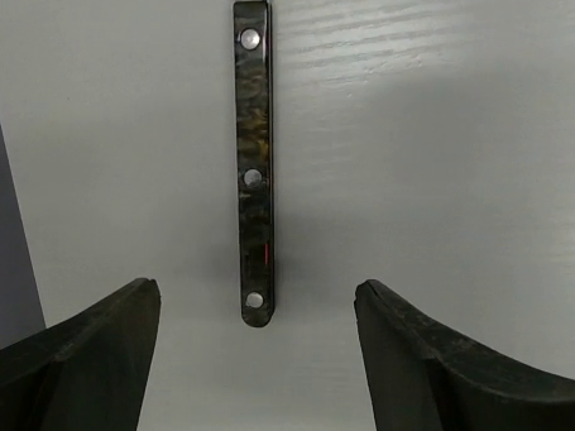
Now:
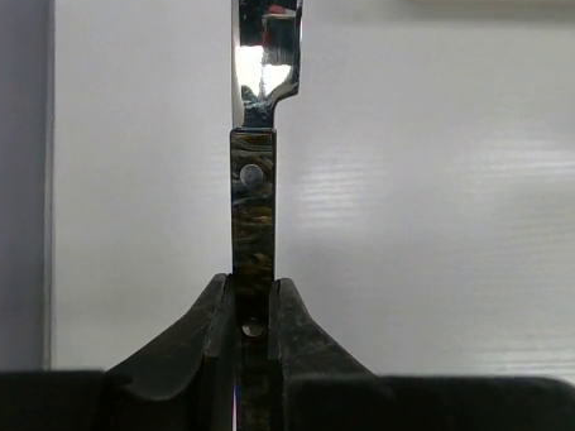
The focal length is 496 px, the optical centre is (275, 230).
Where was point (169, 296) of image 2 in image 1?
[142, 176]
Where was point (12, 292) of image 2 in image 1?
out of view
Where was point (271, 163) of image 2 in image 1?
moved
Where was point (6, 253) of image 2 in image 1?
out of view
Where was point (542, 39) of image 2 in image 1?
out of view
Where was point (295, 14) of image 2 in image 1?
moved
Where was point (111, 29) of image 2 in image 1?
out of view
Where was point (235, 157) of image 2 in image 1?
moved
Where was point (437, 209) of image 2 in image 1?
[513, 11]
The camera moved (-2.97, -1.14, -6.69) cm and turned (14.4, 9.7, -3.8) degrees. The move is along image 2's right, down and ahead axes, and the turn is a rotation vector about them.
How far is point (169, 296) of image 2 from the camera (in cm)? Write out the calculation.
In image 1: (142, 176)
Lens distortion: small
With the camera's turn undone = (142, 176) rotated by (-14.4, -9.7, 3.8) degrees = (46, 290)
Disparity in x = 46 − 169 = -123 px
Pixels from centre = 46 − 275 = -229 px
Depth = (focal length × move right − pixels from centre × move ahead) / disparity = (496 × (-2.97) − (-229) × (-6.69)) / (-123) = (-1473.12 − 1532.01) / (-123) = -3005.13 / (-123) = 24.4 cm
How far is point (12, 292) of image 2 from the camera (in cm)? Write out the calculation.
In image 1: out of view, so can't triangulate
Depth by eye ≈ 25.7 cm
